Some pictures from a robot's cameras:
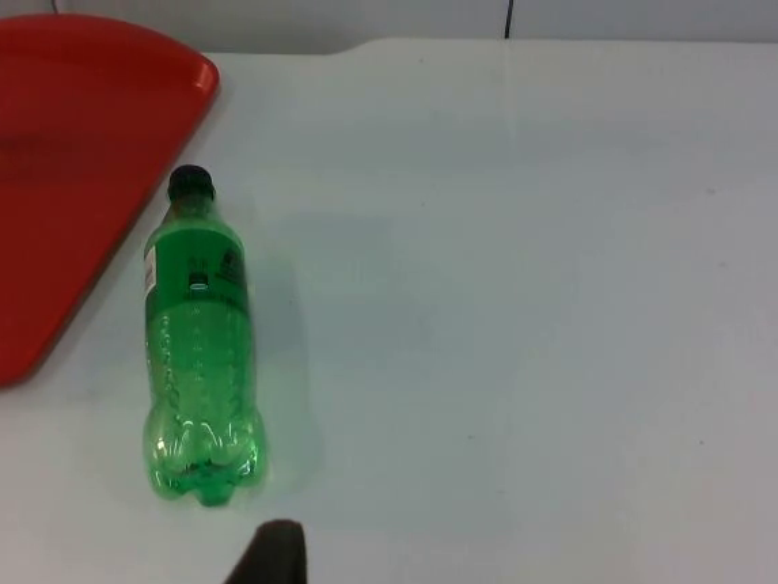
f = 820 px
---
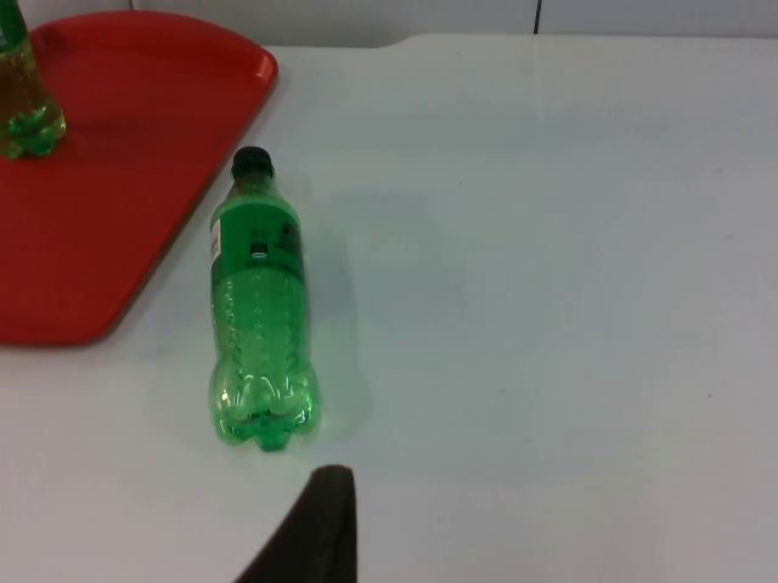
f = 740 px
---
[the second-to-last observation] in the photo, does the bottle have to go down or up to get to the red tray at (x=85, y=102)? up
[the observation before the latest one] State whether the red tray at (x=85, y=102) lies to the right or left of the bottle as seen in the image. left
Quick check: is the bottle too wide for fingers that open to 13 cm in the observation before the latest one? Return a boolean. false
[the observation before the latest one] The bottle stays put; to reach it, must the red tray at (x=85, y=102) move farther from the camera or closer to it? closer
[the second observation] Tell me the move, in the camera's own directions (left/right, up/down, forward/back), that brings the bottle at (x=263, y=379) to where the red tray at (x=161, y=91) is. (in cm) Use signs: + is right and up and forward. (-13.2, 23.7, 24.7)
